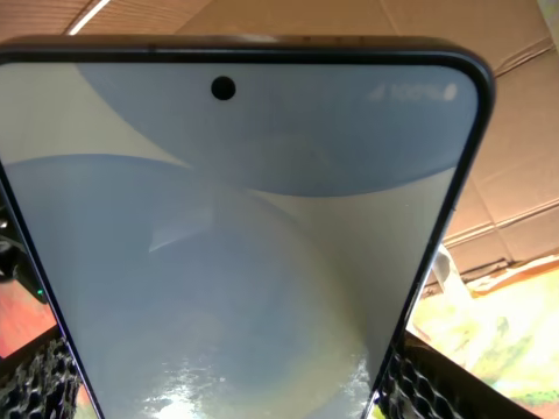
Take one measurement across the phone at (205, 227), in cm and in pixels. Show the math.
Actual size ≈ 7.6 cm
Opposite edges: (19, 227), (444, 227)
Apparent size = 444 − 19 = 425 px
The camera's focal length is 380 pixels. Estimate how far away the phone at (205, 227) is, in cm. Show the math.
Distance = focal length × actual size ÷ apparent size = 380 × 7.6 ÷ 425 = 6.8 cm
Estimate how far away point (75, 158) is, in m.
0.061
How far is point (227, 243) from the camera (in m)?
0.070
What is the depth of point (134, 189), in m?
0.064
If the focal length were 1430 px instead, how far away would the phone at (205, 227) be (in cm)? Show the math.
Distance = focal length × actual size ÷ apparent size = 1430 × 7.6 ÷ 425 = 25.6 cm
